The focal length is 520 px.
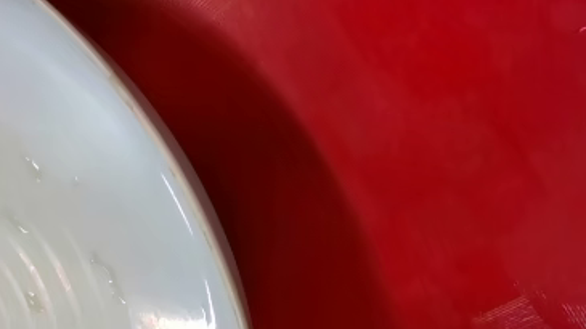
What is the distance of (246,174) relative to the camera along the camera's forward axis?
0.104 m

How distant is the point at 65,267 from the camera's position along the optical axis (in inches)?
4.32

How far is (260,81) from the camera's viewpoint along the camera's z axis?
0.100 metres

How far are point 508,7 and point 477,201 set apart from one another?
0.033 m

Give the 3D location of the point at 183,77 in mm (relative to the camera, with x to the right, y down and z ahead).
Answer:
(-22, -17, 103)

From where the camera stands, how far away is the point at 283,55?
98 mm

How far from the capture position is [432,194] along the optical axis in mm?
98

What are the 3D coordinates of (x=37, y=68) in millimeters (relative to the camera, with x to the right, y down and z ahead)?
(-50, -19, 100)

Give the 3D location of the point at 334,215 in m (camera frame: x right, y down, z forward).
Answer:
(0.008, 0.010, 0.102)

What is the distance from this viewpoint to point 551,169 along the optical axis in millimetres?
93

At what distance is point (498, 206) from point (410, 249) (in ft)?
0.058

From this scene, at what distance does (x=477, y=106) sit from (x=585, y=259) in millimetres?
33

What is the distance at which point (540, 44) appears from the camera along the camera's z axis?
89 mm

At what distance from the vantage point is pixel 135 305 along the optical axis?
0.107 meters

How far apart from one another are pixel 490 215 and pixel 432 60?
3.0 cm

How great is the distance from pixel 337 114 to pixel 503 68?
2.9cm

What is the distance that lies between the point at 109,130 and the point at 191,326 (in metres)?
0.043

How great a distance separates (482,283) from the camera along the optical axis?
0.326 ft
